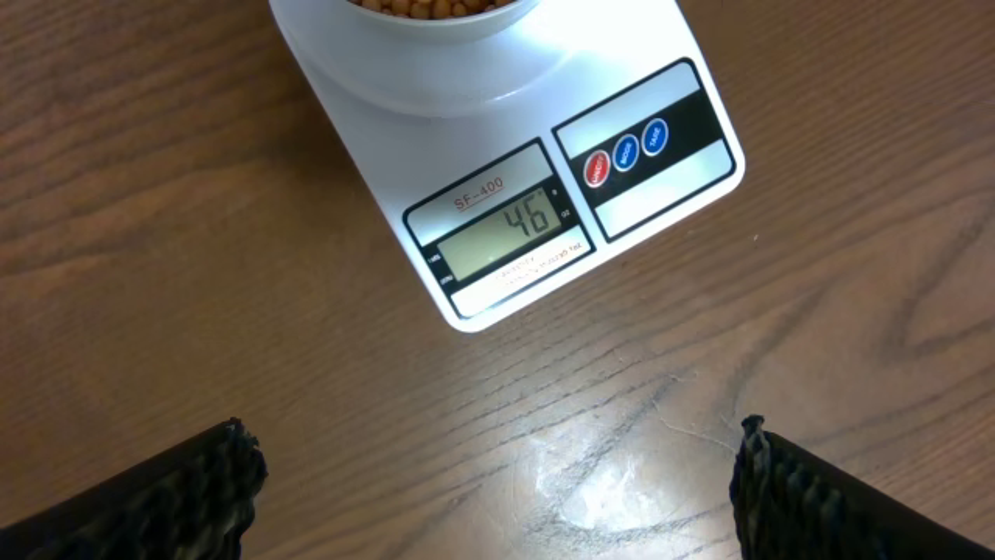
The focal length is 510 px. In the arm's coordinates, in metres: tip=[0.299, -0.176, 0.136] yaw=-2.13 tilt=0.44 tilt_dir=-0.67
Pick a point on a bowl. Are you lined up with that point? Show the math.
Bowl: at (457, 30)
Going straight down, the gripper lands at: (484, 345)
Error right in the picture: about -0.011 m
Error up in the picture: about 0.118 m
Picture right, in the arm's axes = (cos(yaw), sin(yaw)) = (cos(-2.13), sin(-2.13)) = (-0.531, -0.848)
Picture up, in the arm's axes = (-sin(yaw), cos(yaw)) = (0.848, -0.531)
Move = error right * picture right + error up * picture up = -0.011 * (-0.531, -0.848) + 0.118 * (0.848, -0.531) = (0.106, -0.053) m
Goal = tip + move = (0.299, -0.176) + (0.106, -0.053) = (0.405, -0.229) m
Length of the move = sqrt(0.106^2 + (-0.053)^2) = 0.119 m
Lined up (within 0.02 m)? 0.119 >= 0.02, so no
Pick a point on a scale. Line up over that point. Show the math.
Scale: at (540, 140)
Going straight down, the gripper lands at: (484, 345)
Error right in the picture: about 0.022 m
Error up in the picture: about 0.091 m
Picture right, in the arm's axes = (cos(yaw), sin(yaw)) = (cos(-2.13), sin(-2.13)) = (-0.531, -0.848)
Picture up, in the arm's axes = (-sin(yaw), cos(yaw)) = (0.848, -0.531)
Move = error right * picture right + error up * picture up = 0.022 * (-0.531, -0.848) + 0.091 * (0.848, -0.531) = (0.065, -0.067) m
Goal = tip + move = (0.299, -0.176) + (0.065, -0.067) = (0.364, -0.243) m
Length of the move = sqrt(0.065^2 + (-0.067)^2) = 0.093 m
Lined up before moving (within 0.02 m)? 0.093 >= 0.02, so no
